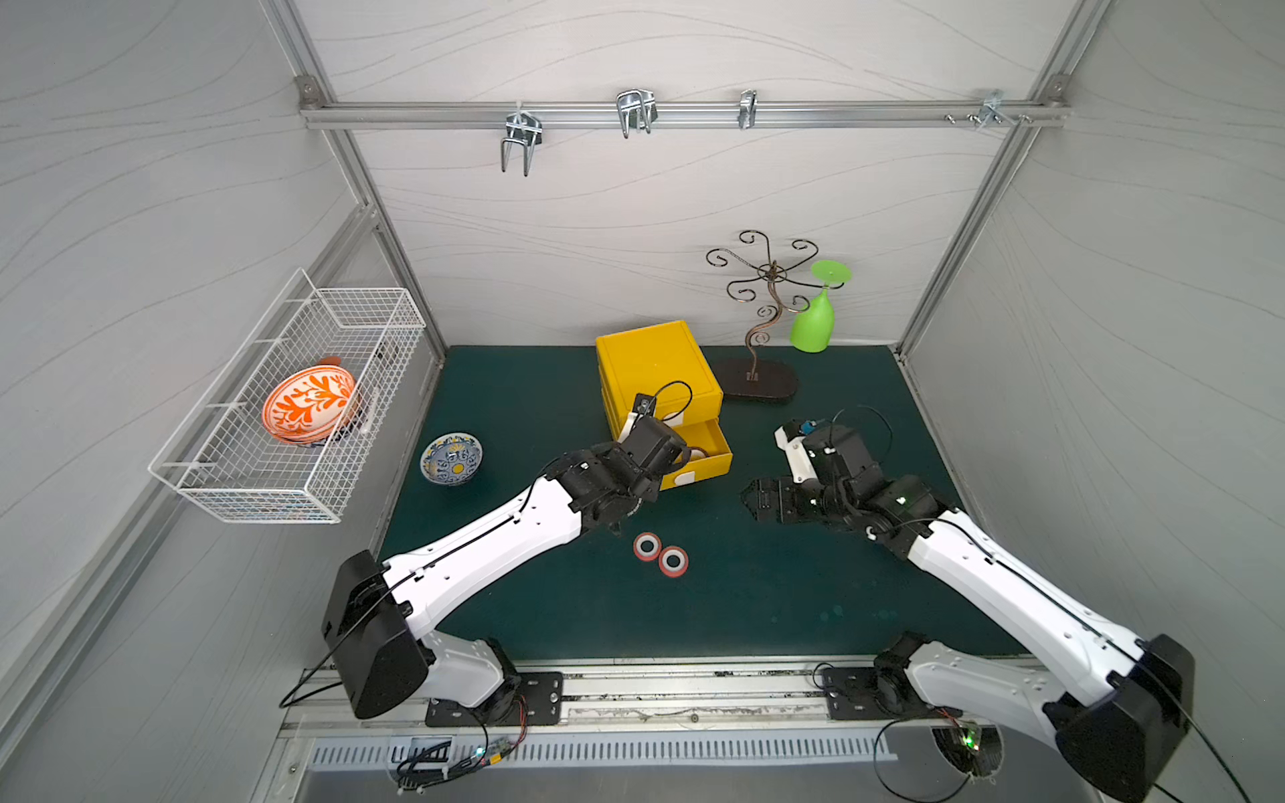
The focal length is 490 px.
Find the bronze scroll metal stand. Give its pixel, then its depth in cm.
(749, 377), 115.4 cm
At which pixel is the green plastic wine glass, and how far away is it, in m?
(812, 320), 0.966 m
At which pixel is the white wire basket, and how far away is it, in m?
(292, 424), 0.658 m
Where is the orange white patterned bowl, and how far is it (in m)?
(309, 405), 0.684 m
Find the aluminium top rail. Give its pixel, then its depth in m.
(948, 114), 0.804 m
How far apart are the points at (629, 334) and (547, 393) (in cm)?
33.2
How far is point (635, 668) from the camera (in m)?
0.783
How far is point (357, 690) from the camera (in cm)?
41.7
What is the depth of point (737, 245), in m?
0.984
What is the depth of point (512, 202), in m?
0.974
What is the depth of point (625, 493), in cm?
56.4
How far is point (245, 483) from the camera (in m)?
0.635
